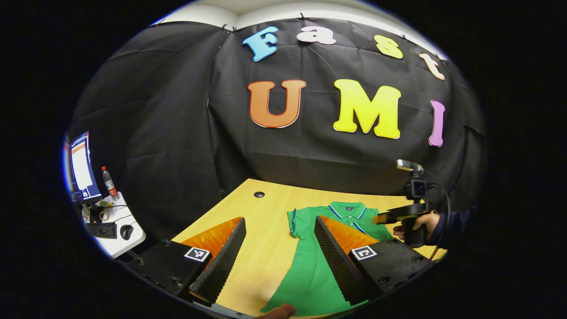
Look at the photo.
depth check: the spot at pixel column 337, row 234 vs the desk at column 261, row 212, which is farther
The desk at column 261, row 212
The spot at pixel column 279, row 224 is how far from the camera?
About 455 millimeters
Distance of the spot at pixel column 315, row 127 from the lens?
About 633 millimeters
Of the unfolded sleeve at column 294, row 219 and the spot at pixel column 314, row 266, which is a longer way from the camera?
The unfolded sleeve at column 294, row 219
If I'm looking through this camera, how far away is the spot at pixel column 322, row 113?
About 608 millimeters
The spot at pixel column 249, row 130 — depth?
About 729 millimeters
